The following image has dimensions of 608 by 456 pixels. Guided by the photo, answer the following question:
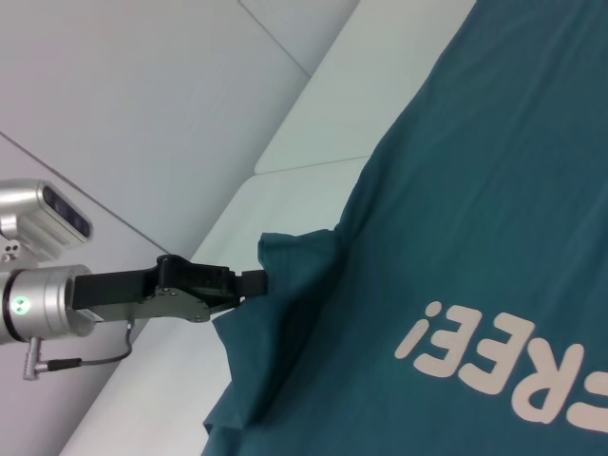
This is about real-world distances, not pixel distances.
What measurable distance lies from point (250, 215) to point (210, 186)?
15.0 centimetres

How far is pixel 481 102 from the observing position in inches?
21.57

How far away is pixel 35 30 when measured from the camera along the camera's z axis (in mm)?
788

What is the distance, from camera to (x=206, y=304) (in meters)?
0.468

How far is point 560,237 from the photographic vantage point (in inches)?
15.05

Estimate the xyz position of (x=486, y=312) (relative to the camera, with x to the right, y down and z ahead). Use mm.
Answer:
(120, 55, 390)

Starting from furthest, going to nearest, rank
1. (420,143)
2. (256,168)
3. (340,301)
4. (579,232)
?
1. (256,168)
2. (420,143)
3. (340,301)
4. (579,232)

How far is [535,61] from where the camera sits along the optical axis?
0.524m

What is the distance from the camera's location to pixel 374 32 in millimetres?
877

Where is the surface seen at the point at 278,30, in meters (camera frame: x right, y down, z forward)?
(-0.051, -0.334, 0.966)

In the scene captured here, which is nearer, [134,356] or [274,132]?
[134,356]

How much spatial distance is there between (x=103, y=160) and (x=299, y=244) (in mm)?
461

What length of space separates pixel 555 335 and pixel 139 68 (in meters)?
0.718

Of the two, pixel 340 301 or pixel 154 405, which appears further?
pixel 154 405

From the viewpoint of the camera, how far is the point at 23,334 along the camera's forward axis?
0.433 m

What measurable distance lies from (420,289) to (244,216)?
1.357 ft

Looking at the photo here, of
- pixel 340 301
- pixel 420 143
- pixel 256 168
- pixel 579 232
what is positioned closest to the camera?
pixel 579 232

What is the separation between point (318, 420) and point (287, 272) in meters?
0.123

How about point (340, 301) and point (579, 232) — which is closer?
point (579, 232)

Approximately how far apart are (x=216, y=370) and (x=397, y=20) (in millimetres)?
557

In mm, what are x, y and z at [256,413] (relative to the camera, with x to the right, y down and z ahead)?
(-46, 156, 492)

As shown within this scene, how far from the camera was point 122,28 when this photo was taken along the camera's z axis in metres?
0.844

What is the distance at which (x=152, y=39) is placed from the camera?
2.840 feet
